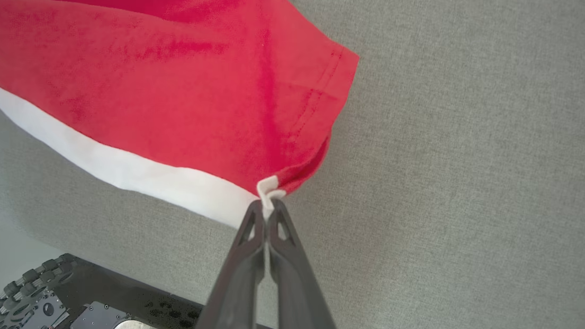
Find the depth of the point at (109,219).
22.6 centimetres
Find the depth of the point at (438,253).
20.4 centimetres
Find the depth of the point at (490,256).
20.2 centimetres
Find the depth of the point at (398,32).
20.5 centimetres
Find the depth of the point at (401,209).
20.4 centimetres
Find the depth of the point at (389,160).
20.3 centimetres
